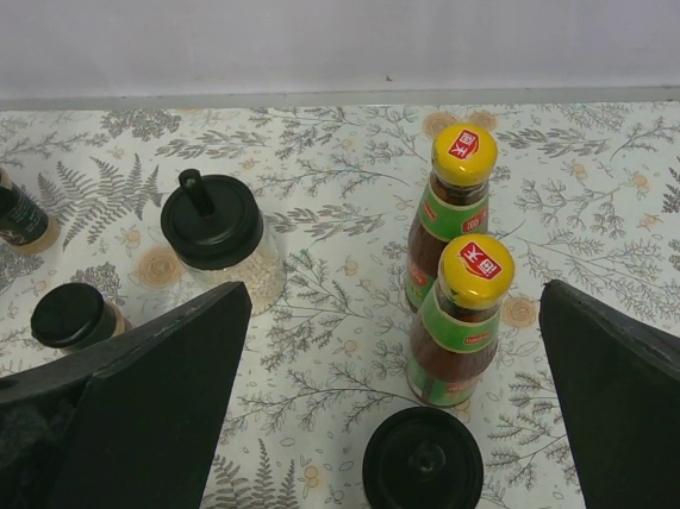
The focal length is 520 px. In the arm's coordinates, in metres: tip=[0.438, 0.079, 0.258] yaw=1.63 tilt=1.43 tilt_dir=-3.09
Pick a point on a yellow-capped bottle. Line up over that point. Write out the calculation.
Yellow-capped bottle: at (454, 330)
Going straight down, the gripper lands at: (395, 441)
Offset right in the image ≈ 0.030 m
Offset up in the image ≈ 0.028 m
Image right, in the arm's axes = (cos(yaw), sin(yaw)) = (cos(1.63), sin(1.63)) = (-0.059, 0.998)
Image up, in the arm's axes = (-sin(yaw), cos(yaw)) = (-0.998, -0.059)
Move = offset right * image right + offset up * image up = 0.030 * (-0.059, 0.998) + 0.028 * (-0.998, -0.059) = (-0.030, 0.028) m
New position = tip + move = (0.438, 0.079) + (-0.030, 0.028) = (0.408, 0.107) m
Distance to move = sqrt((-0.030)^2 + 0.028^2) = 0.041 m
Lined up before moving (within 0.02 m)? 0.041 >= 0.02, so no
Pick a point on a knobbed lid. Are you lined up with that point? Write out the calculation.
Knobbed lid: at (212, 218)
Going straight down, the gripper lands at: (395, 441)
Offset right in the image ≈ -0.116 m
Offset up in the image ≈ 0.116 m
Image right, in the arm's axes = (cos(yaw), sin(yaw)) = (cos(1.63), sin(1.63)) = (-0.059, 0.998)
Image up, in the arm's axes = (-sin(yaw), cos(yaw)) = (-0.998, -0.059)
Move = offset right * image right + offset up * image up = -0.116 * (-0.059, 0.998) + 0.116 * (-0.998, -0.059) = (-0.109, -0.123) m
New position = tip + move = (0.438, 0.079) + (-0.109, -0.123) = (0.329, -0.044) m
Distance to move = sqrt((-0.109)^2 + (-0.123)^2) = 0.164 m
Lined up (within 0.02 m)? 0.164 >= 0.02, so no
